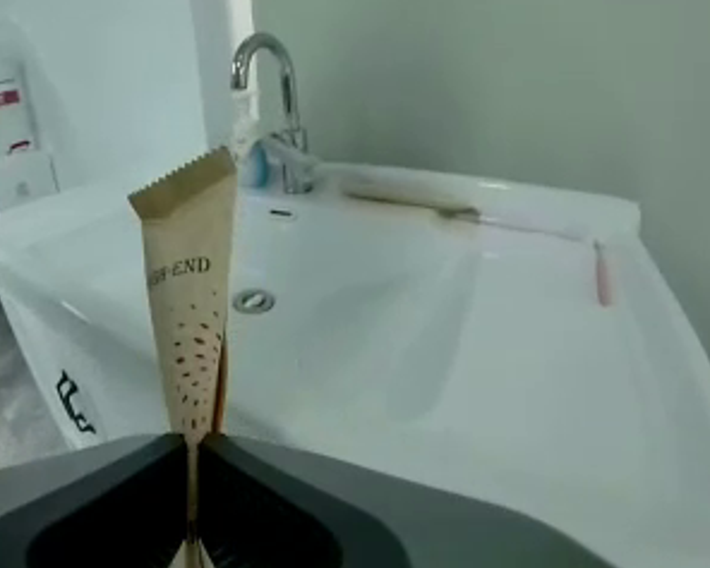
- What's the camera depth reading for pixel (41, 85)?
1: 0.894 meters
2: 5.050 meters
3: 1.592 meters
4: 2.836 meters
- 1: 0.894 meters
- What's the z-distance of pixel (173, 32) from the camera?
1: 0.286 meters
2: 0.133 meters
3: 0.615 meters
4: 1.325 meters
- 3: 0.615 meters
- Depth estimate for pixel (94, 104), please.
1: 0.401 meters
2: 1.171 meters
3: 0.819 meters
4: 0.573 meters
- 3: 0.819 meters
